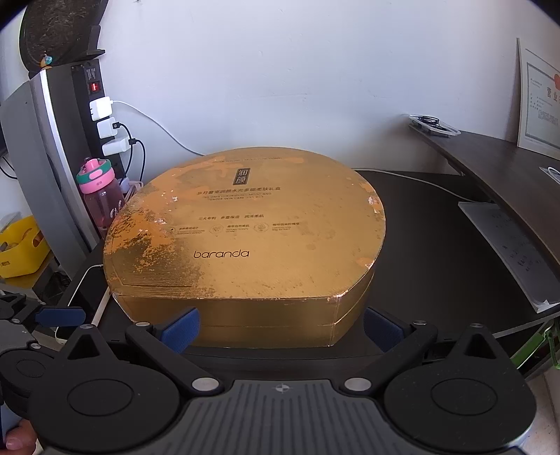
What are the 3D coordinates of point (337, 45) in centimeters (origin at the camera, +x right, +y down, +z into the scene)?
(11.1, -41.0, 41.0)

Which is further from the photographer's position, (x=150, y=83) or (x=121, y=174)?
(x=121, y=174)

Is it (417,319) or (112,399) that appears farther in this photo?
(417,319)

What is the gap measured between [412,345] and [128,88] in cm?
69.4

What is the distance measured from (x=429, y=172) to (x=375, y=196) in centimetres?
39.7

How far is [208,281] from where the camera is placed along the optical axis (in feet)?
0.73

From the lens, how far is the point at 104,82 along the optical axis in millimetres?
433

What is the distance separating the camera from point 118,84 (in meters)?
0.45

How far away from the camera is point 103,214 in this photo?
362mm

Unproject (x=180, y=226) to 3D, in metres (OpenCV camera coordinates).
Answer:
(-0.118, -0.022, 0.284)

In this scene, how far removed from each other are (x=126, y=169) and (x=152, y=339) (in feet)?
2.21

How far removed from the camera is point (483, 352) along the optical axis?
64 mm

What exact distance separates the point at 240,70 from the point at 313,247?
441 millimetres

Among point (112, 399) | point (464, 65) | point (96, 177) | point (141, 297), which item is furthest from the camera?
point (464, 65)

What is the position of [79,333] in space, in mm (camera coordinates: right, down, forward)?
(-73, 31, 68)

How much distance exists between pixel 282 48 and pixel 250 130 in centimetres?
20.1

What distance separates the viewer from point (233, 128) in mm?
540

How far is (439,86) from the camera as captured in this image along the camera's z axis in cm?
43.4

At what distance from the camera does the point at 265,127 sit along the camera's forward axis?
538 millimetres

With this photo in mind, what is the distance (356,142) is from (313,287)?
45.5 centimetres

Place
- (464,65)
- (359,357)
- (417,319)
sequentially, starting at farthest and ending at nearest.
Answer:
(464,65), (417,319), (359,357)

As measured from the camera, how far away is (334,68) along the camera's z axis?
0.44m

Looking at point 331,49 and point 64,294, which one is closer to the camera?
point 64,294
